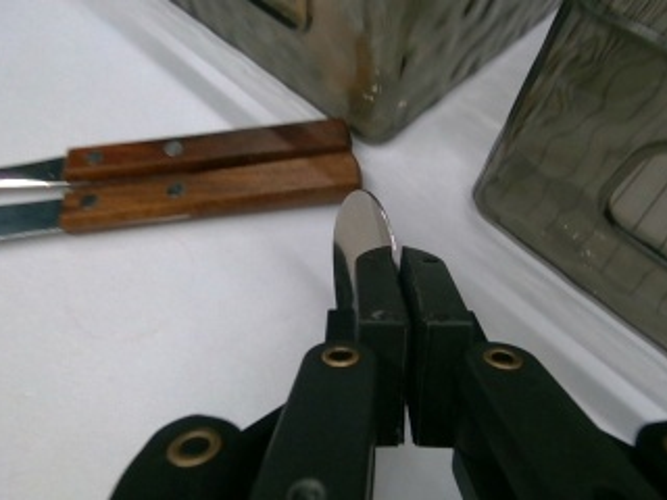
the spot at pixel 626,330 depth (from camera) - 138 millimetres.
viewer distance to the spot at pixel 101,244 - 149 millimetres.
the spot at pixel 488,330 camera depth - 138 millimetres.
